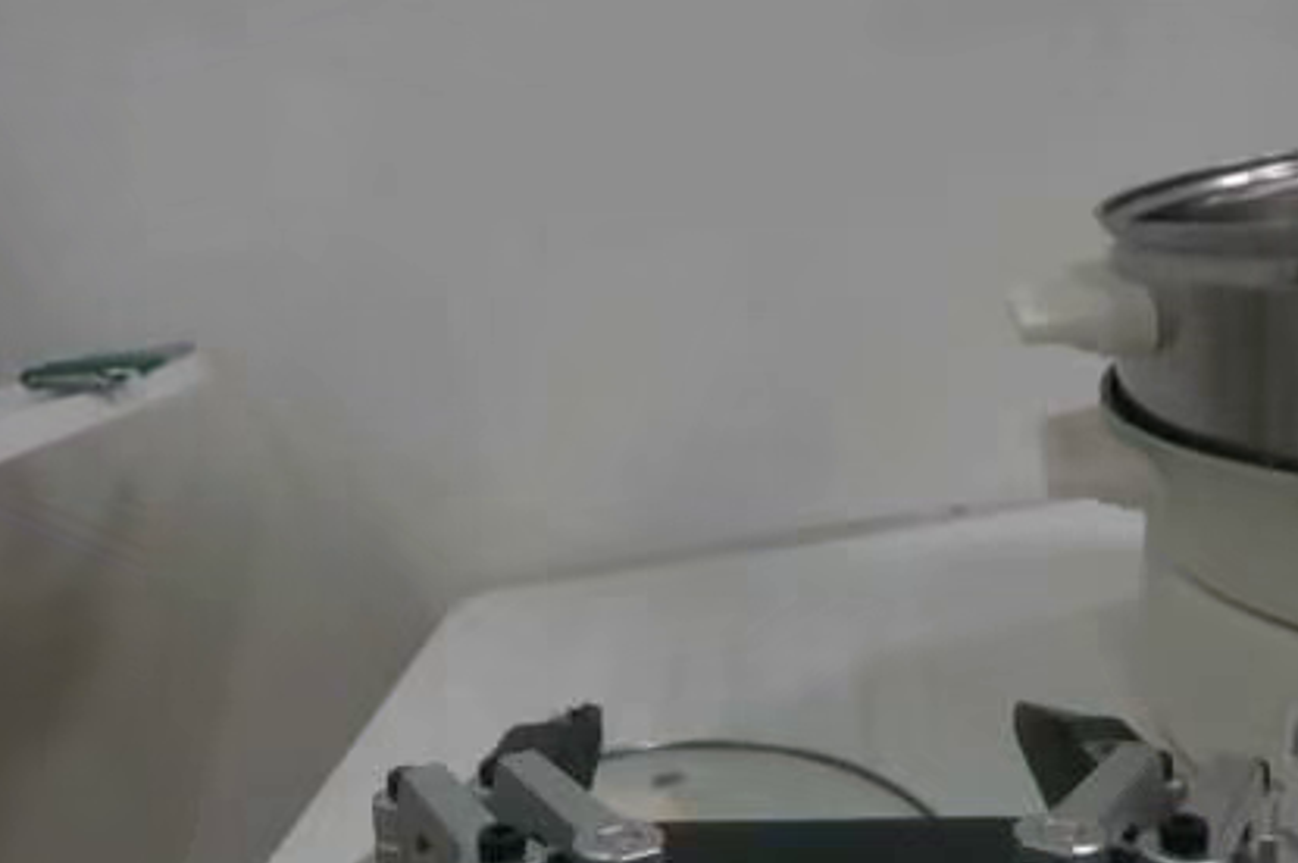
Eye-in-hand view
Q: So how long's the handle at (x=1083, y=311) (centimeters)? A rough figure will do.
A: I'd guess 5 centimeters.
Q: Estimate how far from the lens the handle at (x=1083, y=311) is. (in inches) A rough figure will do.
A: Approximately 14 inches.
